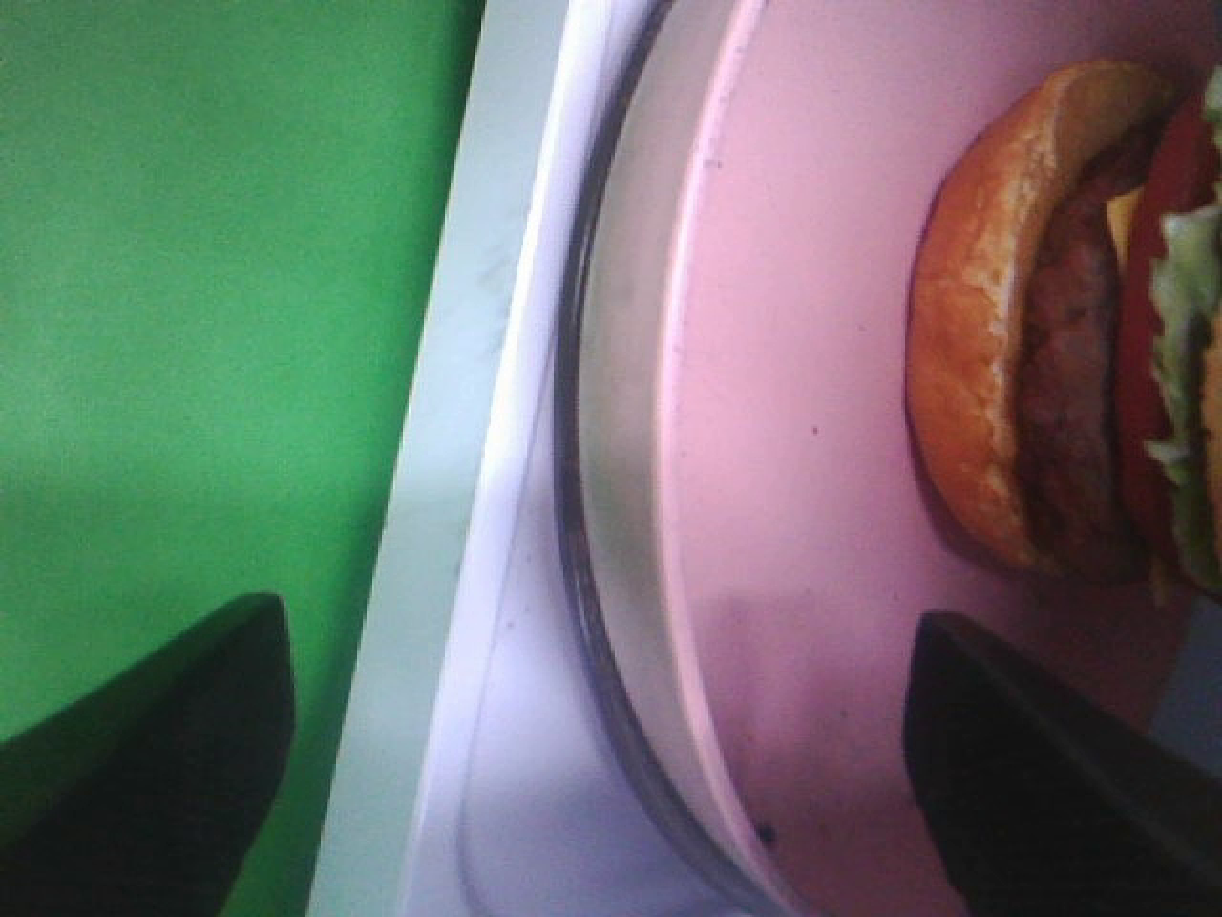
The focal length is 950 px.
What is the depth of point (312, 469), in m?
0.170
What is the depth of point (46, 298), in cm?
14.1
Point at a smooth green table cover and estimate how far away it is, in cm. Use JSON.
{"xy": [226, 167], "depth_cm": 15.5}
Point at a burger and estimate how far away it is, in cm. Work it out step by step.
Location: (1066, 329)
Edge pixels: (1063, 69), (1063, 574)
Span in the image = 574 - 69 = 505 px
Real span ≈ 10.1 cm
Depth = focal length × real span / span in the image = 950 × 10.1 / 505 = 19.0 cm
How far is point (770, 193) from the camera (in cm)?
16.6
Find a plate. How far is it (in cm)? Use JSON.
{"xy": [760, 533], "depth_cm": 17.2}
